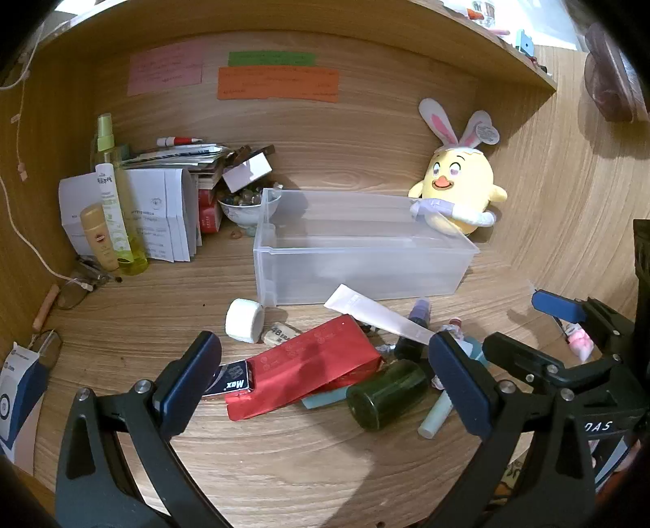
(1) The crumpled red foil pouch near (313,362) — depth?
A: 0.390 m
B: 0.085 m
C: 0.183 m
Solution: C
(2) Point (351,173) — depth?
A: 0.816 m
B: 0.269 m
C: 0.155 m
D: 0.469 m
Solution: D
(3) Point (199,106) — depth?
A: 0.327 m
B: 0.138 m
C: 0.089 m
D: 0.212 m
Solution: A
(4) Point (161,286) — depth?
A: 0.139 m
B: 0.073 m
C: 0.038 m
D: 0.267 m
Solution: D
(5) Point (477,337) — depth?
A: 0.246 m
B: 0.139 m
C: 0.437 m
Solution: A
(6) Point (423,339) — depth?
A: 0.100 m
B: 0.140 m
C: 0.197 m
D: 0.071 m
Solution: C
(7) For point (399,271) and point (415,67), which is farther from the camera?
A: point (415,67)
B: point (399,271)
Solution: A
